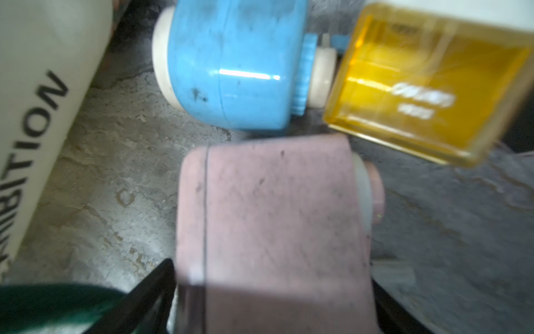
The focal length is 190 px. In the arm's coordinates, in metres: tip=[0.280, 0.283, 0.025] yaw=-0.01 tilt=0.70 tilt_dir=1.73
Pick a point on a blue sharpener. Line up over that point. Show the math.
Blue sharpener: pixel (230, 63)
Going straight down, the gripper lands at: (264, 265)
Offset right in the image ≈ -0.007 m
Offset up in the image ≈ 0.080 m
Image right, in the arm's axes = (cos(yaw), sin(yaw)) = (cos(-0.01), sin(-0.01)) = (1.000, -0.010)
Image up, in the arm's axes = (-sin(yaw), cos(yaw)) = (0.010, 1.000)
Move = offset right * image right + offset up * image up = -0.007 * (1.000, -0.010) + 0.080 * (0.010, 1.000) = (-0.006, 0.080) m
New position = tip + move = (0.280, 0.283) + (-0.006, 0.080) = (0.274, 0.363) m
Length of the move = sqrt((-0.006)^2 + 0.080^2) = 0.080 m
Already lined up (within 0.02 m)? 0.080 >= 0.02, so no
